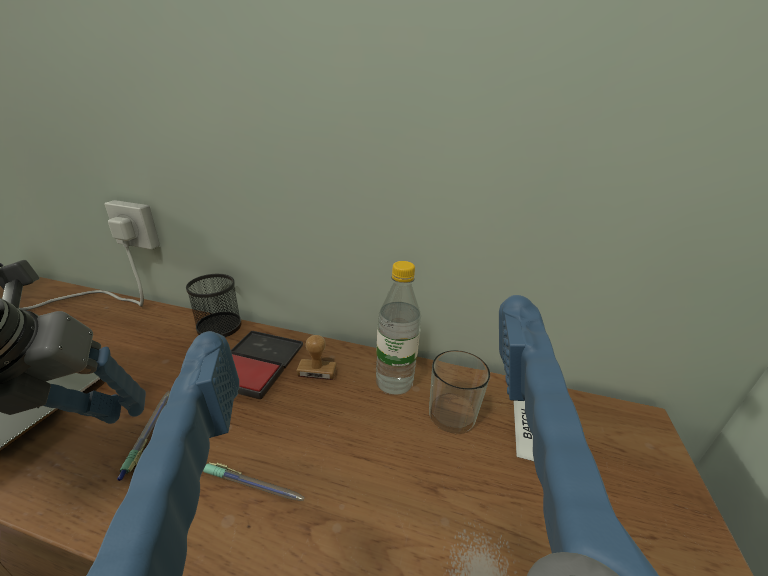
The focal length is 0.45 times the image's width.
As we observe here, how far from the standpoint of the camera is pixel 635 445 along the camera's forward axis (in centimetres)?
51.8

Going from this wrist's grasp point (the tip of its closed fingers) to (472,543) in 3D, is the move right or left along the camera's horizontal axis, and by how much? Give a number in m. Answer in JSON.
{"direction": "right", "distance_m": 0.105}

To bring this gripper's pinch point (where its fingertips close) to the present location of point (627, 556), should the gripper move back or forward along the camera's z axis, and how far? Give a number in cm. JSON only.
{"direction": "back", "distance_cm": 11.0}

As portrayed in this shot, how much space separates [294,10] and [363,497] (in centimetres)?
62.6

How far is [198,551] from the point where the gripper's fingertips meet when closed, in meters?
0.368

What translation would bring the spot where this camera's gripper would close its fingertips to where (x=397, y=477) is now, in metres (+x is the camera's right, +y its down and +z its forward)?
(0.026, 0.213, 0.284)

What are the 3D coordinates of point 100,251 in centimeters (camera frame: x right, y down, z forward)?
(-61.5, -7.9, 78.8)

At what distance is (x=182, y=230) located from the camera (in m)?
0.701

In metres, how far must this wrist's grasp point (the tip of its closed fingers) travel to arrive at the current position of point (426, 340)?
0.505

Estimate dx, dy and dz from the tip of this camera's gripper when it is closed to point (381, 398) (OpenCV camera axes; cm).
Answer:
(0.5, 14.8, 39.9)

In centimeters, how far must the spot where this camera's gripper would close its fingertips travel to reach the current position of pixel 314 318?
55.6

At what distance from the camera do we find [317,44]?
49.1 cm

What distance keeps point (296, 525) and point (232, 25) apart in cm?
65.0

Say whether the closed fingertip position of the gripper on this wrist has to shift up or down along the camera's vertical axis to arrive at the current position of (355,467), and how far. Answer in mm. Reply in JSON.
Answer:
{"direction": "down", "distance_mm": 205}

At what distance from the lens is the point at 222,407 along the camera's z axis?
5.57 inches

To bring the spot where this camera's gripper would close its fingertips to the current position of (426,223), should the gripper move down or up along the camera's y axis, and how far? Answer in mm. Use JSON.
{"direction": "up", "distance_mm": 127}

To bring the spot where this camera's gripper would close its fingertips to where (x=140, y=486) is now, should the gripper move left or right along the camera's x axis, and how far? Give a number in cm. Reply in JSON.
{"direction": "left", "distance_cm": 5.4}

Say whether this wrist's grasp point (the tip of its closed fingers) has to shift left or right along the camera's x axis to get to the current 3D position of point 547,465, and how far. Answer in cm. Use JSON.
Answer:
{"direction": "right", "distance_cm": 4.8}

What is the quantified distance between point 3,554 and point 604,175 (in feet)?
3.155

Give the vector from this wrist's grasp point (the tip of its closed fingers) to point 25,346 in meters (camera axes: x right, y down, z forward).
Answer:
(-0.293, 0.023, 0.131)
